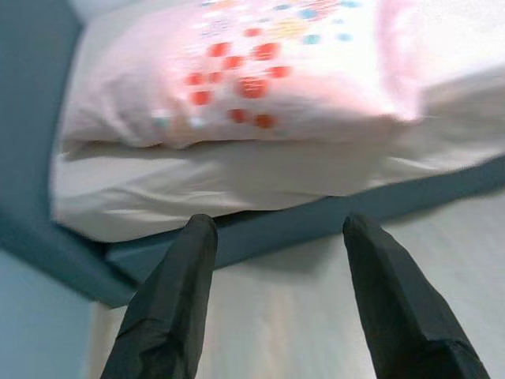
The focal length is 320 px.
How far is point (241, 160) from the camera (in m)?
0.559
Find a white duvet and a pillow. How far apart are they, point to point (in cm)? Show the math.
White duvet: at (116, 193), depth ≈ 58.0 cm
Pillow: at (225, 70), depth ≈ 47.2 cm
Gap across the image ≈ 27.4 cm
Depth gap = 58.0 − 47.2 = 10.8 cm
Distance = √(gap across the image² + depth gap²) = √(27.4² + 10.8²) = 29.5 cm
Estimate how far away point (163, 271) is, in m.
0.074
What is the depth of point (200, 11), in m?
0.583
